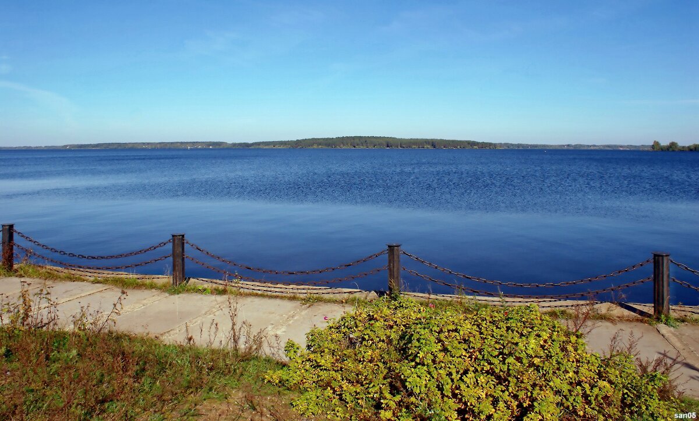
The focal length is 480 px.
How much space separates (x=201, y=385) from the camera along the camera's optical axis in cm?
555

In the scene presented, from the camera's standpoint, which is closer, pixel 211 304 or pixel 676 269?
pixel 211 304

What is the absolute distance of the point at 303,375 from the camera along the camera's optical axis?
5.23 meters

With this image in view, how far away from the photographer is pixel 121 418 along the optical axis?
477cm

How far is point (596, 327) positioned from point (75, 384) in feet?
24.5

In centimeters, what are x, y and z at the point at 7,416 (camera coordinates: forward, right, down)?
(463, -333, 200)

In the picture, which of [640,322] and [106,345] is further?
[640,322]

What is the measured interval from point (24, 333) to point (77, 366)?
4.18 ft

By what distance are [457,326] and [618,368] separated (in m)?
1.74

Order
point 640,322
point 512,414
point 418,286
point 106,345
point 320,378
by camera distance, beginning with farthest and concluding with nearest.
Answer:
point 418,286, point 640,322, point 106,345, point 320,378, point 512,414

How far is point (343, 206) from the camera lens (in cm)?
3142

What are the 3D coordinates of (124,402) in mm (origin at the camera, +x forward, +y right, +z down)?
(5008, -2371, 2018)

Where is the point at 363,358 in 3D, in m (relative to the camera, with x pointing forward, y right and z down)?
(5.08, 0.15, 1.58)

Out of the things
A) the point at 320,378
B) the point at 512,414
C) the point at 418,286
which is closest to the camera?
the point at 512,414

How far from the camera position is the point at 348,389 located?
4.81 meters

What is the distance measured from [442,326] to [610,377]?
1.64 meters

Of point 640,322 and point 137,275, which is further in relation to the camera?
point 137,275

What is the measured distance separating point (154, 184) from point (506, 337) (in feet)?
165

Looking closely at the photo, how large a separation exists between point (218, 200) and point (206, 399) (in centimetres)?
3169

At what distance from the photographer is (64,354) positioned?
6125 mm

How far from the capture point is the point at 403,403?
14.9ft

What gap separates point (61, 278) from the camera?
1123 centimetres

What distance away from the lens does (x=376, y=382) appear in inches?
185
